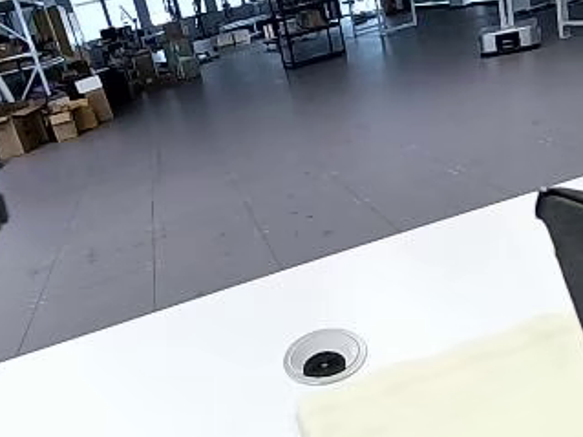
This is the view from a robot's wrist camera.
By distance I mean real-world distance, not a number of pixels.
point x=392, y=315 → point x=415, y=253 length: 0.096 m
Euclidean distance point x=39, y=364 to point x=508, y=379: 0.385 m
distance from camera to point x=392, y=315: 0.441 m
